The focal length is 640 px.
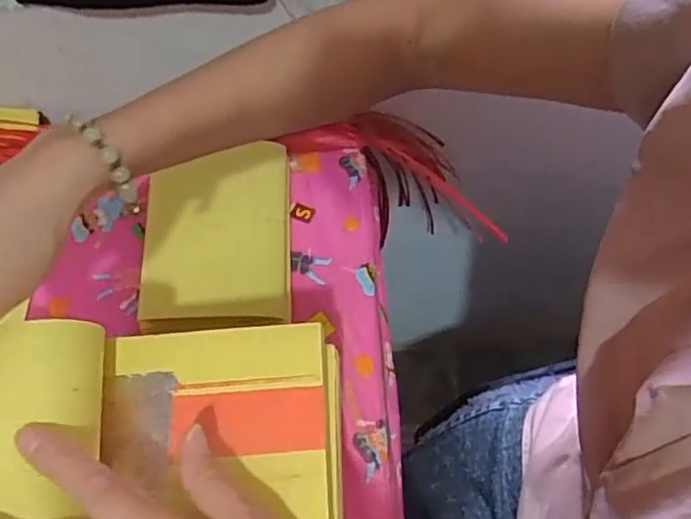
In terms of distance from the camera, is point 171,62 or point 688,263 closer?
point 688,263

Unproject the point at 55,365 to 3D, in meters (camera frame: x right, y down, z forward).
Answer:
(-0.140, 0.051, 0.311)

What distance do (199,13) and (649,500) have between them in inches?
18.01

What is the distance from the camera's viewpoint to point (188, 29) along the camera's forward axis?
1.756 feet

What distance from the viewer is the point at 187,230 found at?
52.6 centimetres

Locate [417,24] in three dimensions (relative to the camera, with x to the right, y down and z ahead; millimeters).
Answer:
(41, -134, 369)

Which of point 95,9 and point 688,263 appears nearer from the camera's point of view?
point 688,263

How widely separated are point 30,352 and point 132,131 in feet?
0.381

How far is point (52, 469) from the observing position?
0.905 ft

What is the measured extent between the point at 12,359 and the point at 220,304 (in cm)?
20.3

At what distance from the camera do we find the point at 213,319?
1.606 feet

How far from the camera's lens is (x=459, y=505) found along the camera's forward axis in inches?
23.08

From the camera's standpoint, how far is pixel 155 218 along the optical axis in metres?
0.522

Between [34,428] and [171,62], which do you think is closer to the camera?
[34,428]

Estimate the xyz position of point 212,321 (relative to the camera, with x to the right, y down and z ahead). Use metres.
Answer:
(-0.101, 0.047, 0.489)

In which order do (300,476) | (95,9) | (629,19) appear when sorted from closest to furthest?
1. (629,19)
2. (300,476)
3. (95,9)

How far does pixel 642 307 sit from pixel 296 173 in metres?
0.323

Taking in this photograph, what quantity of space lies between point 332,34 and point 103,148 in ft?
0.452

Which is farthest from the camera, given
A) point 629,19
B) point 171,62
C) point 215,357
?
point 171,62

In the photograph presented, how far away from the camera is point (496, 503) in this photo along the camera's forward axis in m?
0.570

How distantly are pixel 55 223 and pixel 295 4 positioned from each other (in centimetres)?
28.4

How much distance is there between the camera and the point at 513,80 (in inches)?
14.69

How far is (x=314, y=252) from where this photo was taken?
0.547 meters
